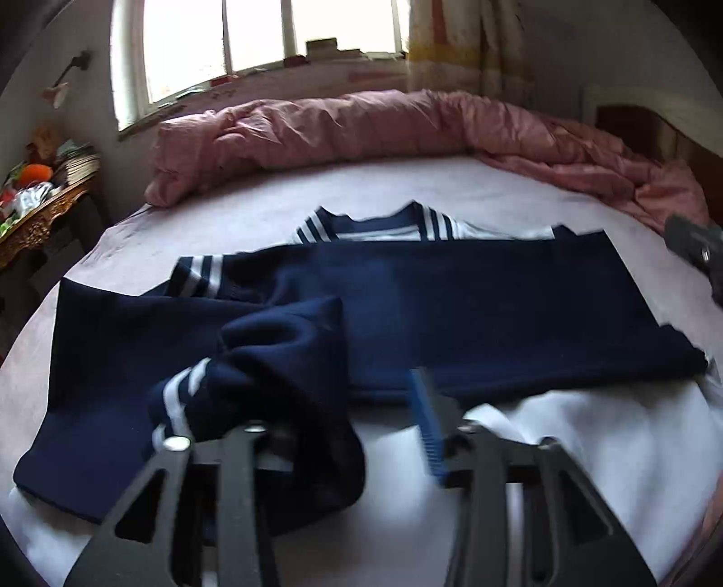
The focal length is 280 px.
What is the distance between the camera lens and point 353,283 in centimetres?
23.9

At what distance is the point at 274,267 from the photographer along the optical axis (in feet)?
0.856

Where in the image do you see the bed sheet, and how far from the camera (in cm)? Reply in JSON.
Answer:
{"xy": [407, 190], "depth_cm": 45.3}

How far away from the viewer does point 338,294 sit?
228 mm

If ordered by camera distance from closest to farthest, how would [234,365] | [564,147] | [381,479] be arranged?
[234,365]
[381,479]
[564,147]

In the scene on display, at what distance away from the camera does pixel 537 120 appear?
0.531m

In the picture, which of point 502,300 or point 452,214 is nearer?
point 502,300

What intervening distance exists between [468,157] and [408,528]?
83.6 cm

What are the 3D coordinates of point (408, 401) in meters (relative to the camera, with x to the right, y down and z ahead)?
(0.027, 0.056, 0.148)

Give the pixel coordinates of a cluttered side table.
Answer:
[45,207]

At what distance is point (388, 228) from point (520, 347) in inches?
8.38

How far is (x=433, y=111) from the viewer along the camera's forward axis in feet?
2.120

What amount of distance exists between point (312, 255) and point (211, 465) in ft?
0.748

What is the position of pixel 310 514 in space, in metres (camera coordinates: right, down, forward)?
(-0.020, 0.085, 0.086)

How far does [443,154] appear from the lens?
0.691 metres

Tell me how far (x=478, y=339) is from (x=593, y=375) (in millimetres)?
88

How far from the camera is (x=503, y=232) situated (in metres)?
0.310

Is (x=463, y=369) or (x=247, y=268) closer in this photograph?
(x=463, y=369)

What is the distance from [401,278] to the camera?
237mm
